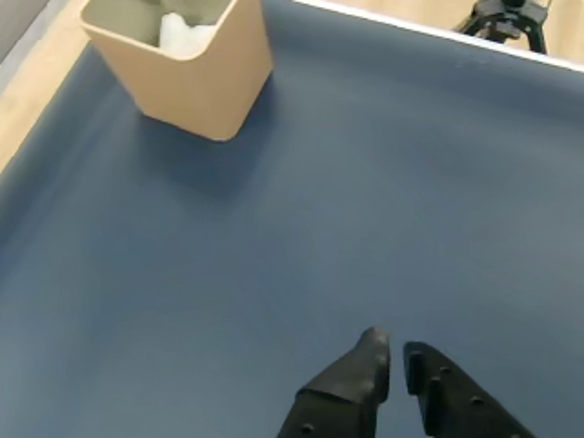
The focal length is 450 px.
Q1. Is the surface at (375,302) more than 400 mm from where the picture was taken?
A) Yes B) No
A1. B

Q2. Under 110 mm from the camera, the surface at (4,409)?
A) No B) Yes
A2. A

Q3. Estimate, in the real 3D scene, the distance from the surface at (111,342) to the surface at (564,238).
A) 245 mm B) 359 mm C) 526 mm D) 168 mm
A3. A

